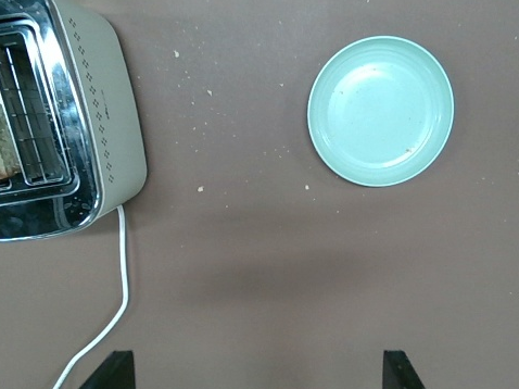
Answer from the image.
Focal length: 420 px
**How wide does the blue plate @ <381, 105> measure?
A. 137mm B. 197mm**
B

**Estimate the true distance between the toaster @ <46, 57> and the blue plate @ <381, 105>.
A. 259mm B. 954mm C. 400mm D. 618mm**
C

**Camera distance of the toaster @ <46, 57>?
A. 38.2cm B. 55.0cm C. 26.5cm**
A

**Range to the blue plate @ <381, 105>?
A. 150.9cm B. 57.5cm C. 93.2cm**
B

